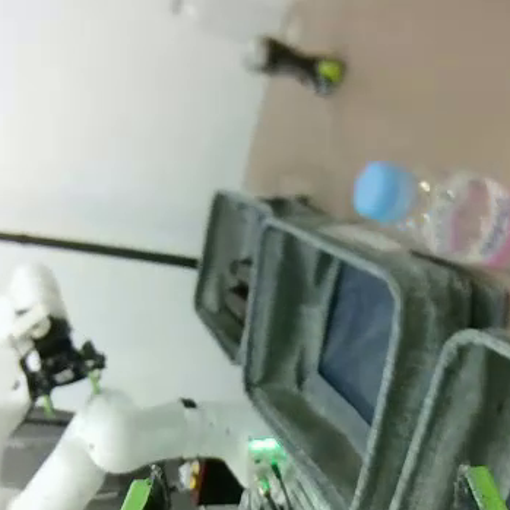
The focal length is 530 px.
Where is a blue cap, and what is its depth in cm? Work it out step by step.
Pixel: (385, 186)
Endpoints: (376, 220), (392, 164)
Size in pixels = sqrt((392 - 376)**2 + (220 - 164)**2) = 58 px
Real size ~ 3.2 cm
Depth = focal length * real size / size in pixels = 530 * 3.2 / 58 = 29.2 cm
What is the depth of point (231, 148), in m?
1.416
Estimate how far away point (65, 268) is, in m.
1.453
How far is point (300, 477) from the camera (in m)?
0.984
